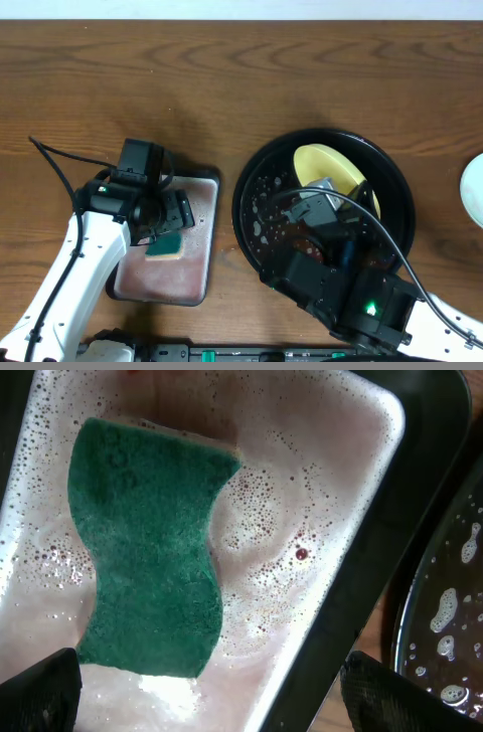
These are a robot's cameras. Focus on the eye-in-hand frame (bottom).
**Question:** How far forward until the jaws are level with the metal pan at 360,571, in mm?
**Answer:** About 96 mm along the axis.

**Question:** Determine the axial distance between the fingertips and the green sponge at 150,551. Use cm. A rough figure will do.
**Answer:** The green sponge at 150,551: 6 cm.

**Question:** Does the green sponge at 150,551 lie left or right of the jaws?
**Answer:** The answer is left.

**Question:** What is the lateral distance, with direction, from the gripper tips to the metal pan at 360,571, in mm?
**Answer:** That's 89 mm right.

